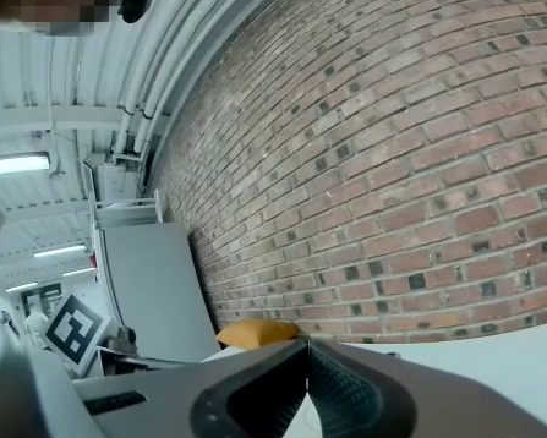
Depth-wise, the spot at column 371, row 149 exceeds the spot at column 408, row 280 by 7.5 cm.
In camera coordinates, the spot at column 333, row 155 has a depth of 53.5 cm.
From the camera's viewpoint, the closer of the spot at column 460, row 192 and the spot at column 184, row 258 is the spot at column 460, row 192.
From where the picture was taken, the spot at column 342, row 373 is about 5.9 cm away.
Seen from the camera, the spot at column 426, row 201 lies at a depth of 35.7 cm.
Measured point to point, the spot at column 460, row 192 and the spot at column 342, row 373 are 48.2 cm apart.
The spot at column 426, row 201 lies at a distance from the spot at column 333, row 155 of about 29.2 cm.
